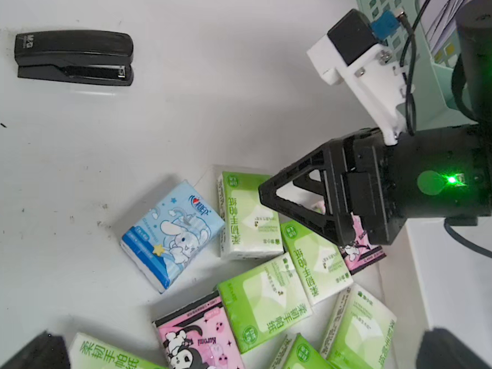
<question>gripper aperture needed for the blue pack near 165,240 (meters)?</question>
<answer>0.052 metres, roughly.</answer>
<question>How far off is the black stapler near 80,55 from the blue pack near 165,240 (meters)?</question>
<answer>Roughly 0.176 metres.</answer>
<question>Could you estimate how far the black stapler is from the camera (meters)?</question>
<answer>It's 0.342 metres away.</answer>
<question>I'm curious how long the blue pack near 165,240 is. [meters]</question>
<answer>Estimated 0.075 metres.</answer>
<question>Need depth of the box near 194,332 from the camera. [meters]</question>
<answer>I'd estimate 0.283 metres.</answer>
